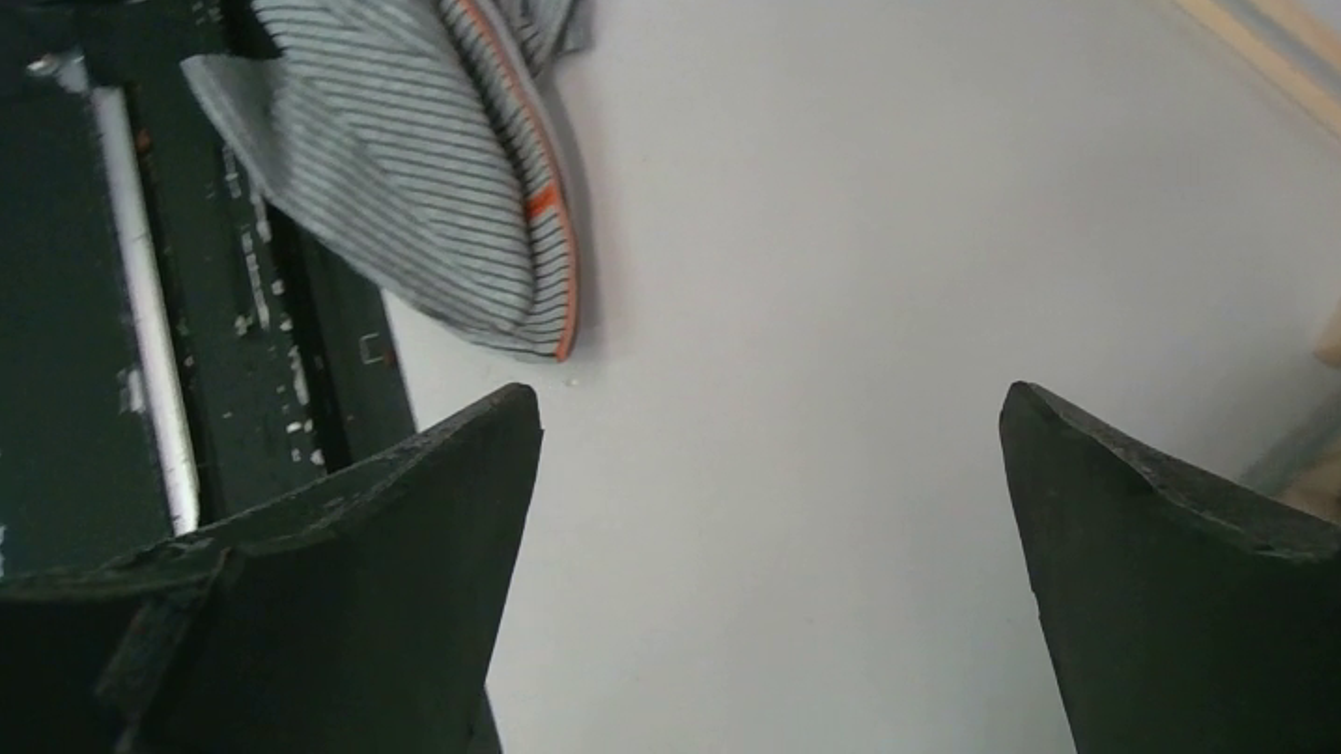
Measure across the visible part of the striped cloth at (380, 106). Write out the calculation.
Real size ≈ 15.7 cm
Edge pixels: (198, 99), (545, 113)
Size in pixels = √((545 − 198)² + (113 − 99)²) = 347 px
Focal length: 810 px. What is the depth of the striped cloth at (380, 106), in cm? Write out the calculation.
Depth = focal length × real size ÷ size in pixels = 810 × 15.7 ÷ 347 = 36.6 cm
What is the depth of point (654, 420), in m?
0.371
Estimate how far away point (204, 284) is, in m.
0.356
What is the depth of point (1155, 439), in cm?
40.6
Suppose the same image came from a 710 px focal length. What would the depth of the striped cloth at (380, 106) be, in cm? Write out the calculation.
Depth = focal length × real size ÷ size in pixels = 710 × 15.7 ÷ 347 = 32.1 cm
